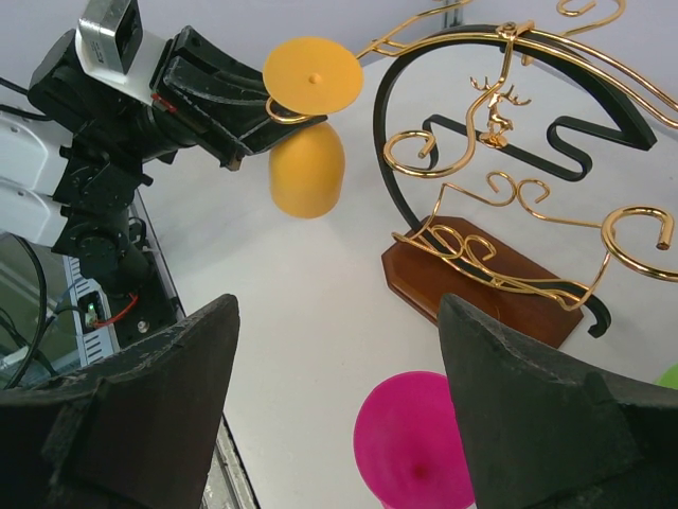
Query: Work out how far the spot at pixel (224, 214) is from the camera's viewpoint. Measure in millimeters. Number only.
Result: 611
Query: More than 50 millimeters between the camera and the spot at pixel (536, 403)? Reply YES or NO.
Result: YES
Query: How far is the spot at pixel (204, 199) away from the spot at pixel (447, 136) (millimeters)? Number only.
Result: 391
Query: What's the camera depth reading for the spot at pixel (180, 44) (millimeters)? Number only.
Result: 313
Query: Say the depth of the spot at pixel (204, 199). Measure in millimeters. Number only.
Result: 637
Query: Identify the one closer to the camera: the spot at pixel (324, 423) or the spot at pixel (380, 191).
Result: spot at pixel (324, 423)
